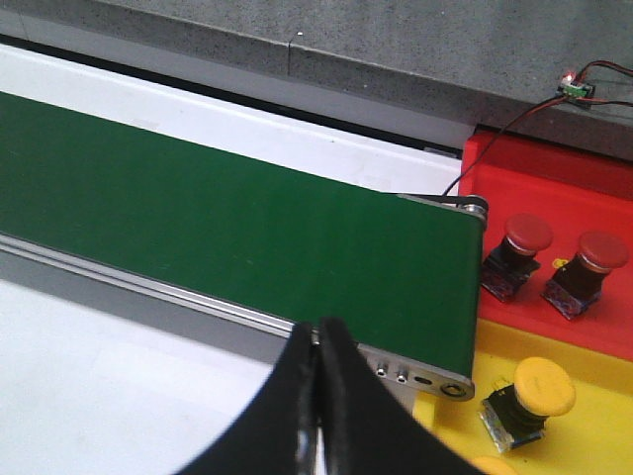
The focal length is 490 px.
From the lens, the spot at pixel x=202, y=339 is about 392 millimeters away.
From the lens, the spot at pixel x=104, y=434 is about 339 millimeters away.
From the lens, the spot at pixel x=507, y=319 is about 390 millimeters away.
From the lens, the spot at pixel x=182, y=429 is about 345 millimeters away.
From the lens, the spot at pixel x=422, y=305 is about 348 millimeters away.
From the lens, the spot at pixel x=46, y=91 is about 596 millimeters away.
